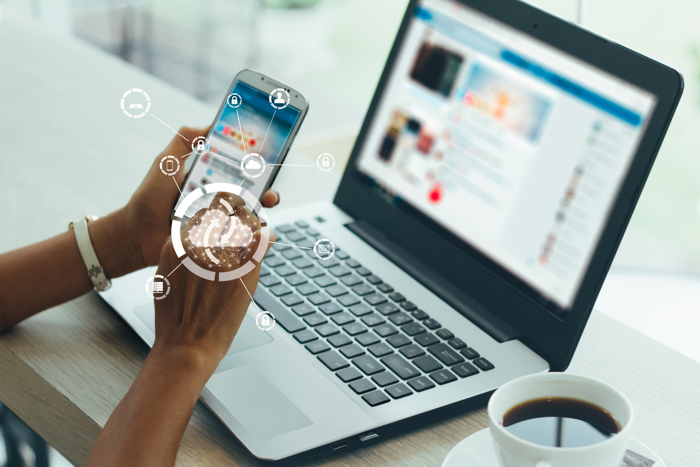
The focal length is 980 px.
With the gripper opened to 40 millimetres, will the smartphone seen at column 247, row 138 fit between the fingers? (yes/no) no
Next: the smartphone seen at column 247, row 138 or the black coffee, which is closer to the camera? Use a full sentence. Between the smartphone seen at column 247, row 138 and the black coffee, the lens is nearest to the black coffee.
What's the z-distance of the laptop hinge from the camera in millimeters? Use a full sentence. The estimated depth of the laptop hinge from the camera is 849 millimetres.
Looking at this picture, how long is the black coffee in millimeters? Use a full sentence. Judging from the image, the black coffee is about 77 millimetres long.
